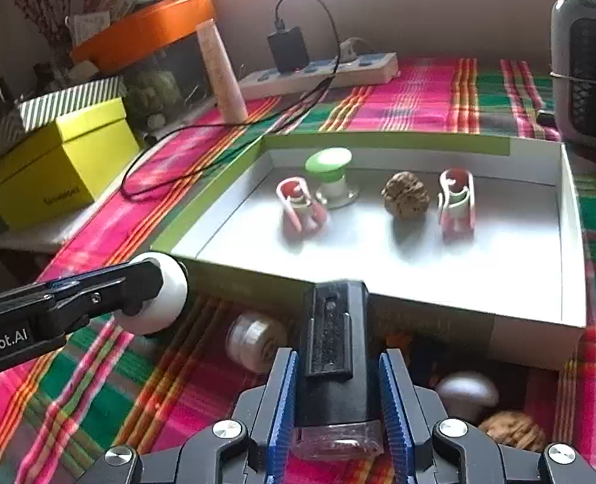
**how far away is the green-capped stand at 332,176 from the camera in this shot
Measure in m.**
0.244

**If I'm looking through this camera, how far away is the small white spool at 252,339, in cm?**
16.1

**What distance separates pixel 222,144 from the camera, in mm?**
421

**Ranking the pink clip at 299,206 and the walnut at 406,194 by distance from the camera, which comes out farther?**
pink clip

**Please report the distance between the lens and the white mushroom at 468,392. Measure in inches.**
4.5

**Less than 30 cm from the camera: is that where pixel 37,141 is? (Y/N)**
N

